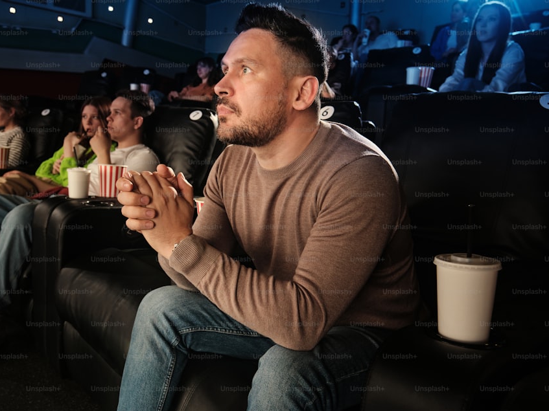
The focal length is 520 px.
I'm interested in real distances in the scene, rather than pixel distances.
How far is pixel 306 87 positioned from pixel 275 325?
53 centimetres

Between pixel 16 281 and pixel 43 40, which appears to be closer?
pixel 16 281

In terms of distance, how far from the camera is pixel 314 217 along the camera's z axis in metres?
1.03

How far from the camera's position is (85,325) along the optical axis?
1.45 metres

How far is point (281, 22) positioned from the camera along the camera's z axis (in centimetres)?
112

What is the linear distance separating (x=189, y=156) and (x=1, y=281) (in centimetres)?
87

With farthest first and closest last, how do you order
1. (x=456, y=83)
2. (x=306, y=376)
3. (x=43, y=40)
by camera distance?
(x=43, y=40), (x=456, y=83), (x=306, y=376)

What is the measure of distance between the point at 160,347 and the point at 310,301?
0.34m

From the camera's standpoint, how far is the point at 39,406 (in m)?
1.57

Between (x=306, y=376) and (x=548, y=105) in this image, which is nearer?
(x=306, y=376)

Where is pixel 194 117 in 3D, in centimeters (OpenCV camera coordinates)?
(-35, -39, 231)

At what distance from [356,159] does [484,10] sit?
2.35 m

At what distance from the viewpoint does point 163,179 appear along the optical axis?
1048mm

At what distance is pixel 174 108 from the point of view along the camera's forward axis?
243cm

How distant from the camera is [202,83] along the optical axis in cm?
483

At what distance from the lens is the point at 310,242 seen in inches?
36.7

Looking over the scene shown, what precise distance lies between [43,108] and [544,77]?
3.50 m

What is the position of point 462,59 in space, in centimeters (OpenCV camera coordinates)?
(117, -91, 325)

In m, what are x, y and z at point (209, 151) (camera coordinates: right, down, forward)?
(-0.28, -0.24, 2.28)

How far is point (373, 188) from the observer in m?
0.94

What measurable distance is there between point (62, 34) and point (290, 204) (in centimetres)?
667

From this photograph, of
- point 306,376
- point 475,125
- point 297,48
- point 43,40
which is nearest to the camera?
point 306,376
